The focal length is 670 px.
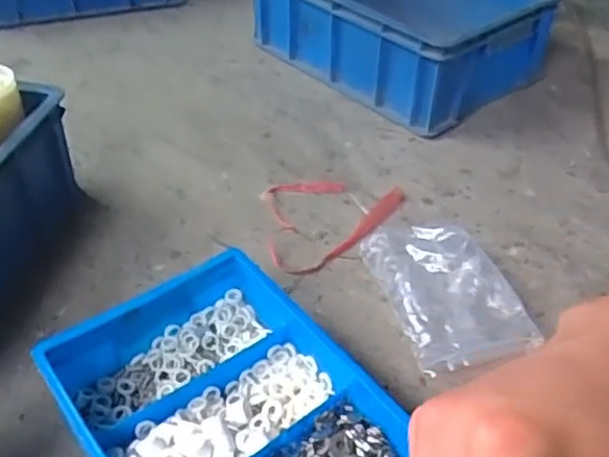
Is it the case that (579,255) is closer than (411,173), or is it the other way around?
(579,255)

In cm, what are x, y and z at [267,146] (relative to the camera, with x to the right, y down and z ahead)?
(-4.9, -11.0, 89.9)

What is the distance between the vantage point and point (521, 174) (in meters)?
0.870

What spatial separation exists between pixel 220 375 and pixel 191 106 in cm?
50.4

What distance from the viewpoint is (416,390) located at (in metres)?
0.620

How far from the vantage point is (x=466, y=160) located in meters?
0.894

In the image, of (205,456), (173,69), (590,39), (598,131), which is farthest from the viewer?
(590,39)

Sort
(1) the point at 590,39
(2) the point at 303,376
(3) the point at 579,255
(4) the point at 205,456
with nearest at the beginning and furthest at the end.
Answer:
1. (4) the point at 205,456
2. (2) the point at 303,376
3. (3) the point at 579,255
4. (1) the point at 590,39

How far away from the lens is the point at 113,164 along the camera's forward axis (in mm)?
876

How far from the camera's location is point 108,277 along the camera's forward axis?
0.716 meters

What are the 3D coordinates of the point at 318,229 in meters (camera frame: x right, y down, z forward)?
(0.016, 0.001, 0.779)

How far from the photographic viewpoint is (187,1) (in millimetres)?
1261

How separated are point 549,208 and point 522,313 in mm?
217

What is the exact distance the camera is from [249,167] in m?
0.867

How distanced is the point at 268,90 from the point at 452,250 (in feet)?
1.499

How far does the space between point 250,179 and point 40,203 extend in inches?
9.83

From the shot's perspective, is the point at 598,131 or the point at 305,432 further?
the point at 598,131

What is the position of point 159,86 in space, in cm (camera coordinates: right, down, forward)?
(-22.3, -21.8, 103.1)

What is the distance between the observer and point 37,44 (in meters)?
1.145

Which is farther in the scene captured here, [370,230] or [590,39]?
[590,39]

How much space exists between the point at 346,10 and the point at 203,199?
33.9 cm

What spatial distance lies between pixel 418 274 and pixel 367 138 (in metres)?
0.301

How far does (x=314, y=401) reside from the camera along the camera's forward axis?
56.2cm
